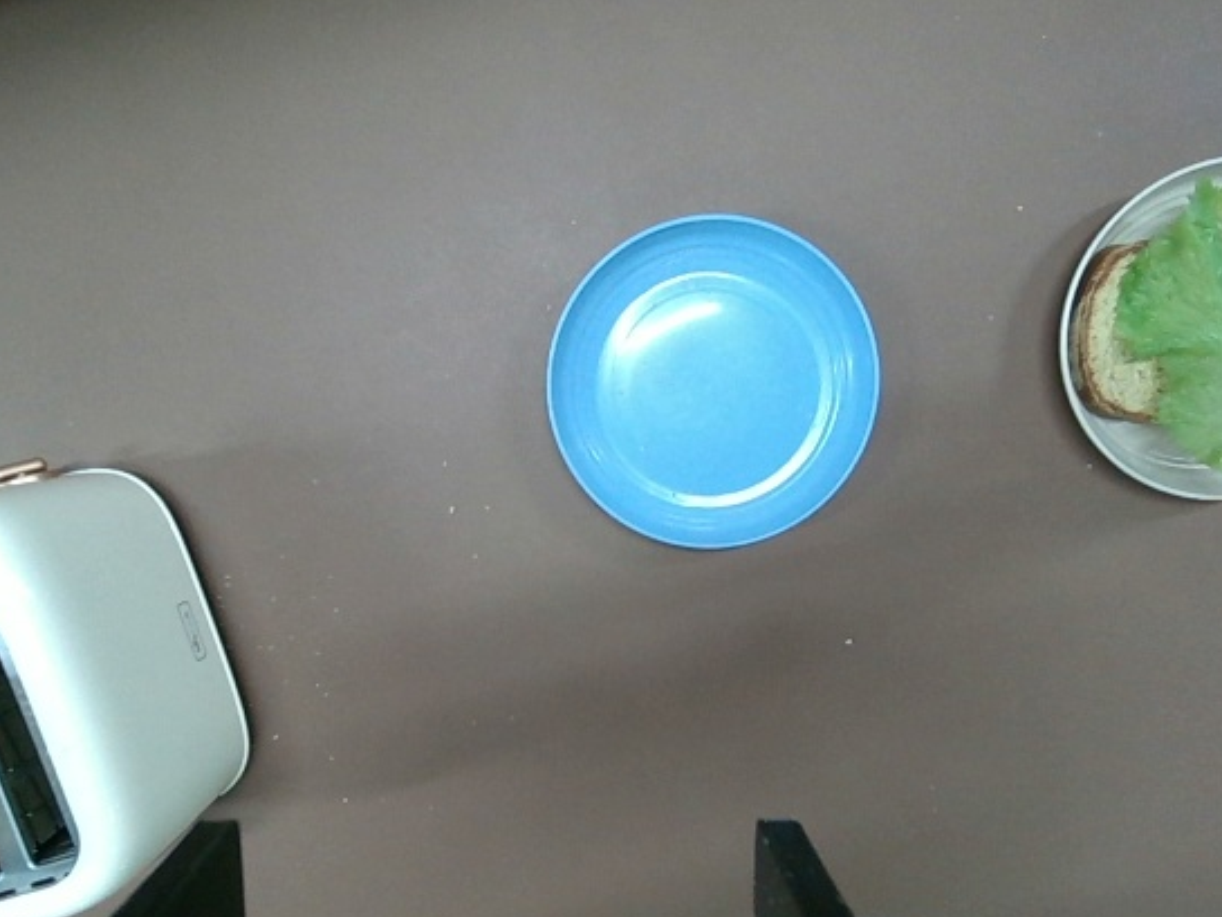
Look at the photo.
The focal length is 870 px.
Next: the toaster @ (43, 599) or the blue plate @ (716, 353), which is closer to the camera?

toaster

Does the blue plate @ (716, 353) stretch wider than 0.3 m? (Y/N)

N

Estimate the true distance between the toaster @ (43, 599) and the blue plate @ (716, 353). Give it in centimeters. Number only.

39.4

